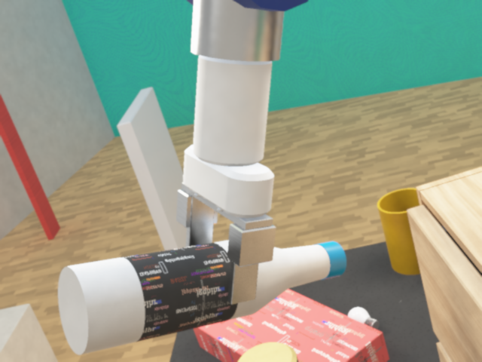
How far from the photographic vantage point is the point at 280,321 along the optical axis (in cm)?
90.9

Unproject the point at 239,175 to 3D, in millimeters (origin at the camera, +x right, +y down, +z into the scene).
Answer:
(-1, -4, 478)

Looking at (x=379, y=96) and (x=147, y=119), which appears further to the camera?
(x=379, y=96)

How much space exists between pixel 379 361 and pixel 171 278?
0.43 meters

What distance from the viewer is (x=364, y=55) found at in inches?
162.70

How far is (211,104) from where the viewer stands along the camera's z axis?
0.48m

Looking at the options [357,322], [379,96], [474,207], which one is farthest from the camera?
[379,96]

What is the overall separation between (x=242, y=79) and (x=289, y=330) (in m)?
0.49

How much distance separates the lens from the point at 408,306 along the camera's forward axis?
92.9 cm

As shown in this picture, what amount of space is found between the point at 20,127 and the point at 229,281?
3.84 meters

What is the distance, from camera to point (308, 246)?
586 millimetres

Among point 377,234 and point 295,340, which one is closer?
point 295,340

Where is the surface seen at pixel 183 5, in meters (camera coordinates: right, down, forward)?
(-0.354, -1.076, 4.349)

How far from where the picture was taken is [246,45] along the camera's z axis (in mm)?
460

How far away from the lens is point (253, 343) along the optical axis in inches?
34.81

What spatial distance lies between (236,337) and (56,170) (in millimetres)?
3653

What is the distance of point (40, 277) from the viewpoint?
330.2 cm
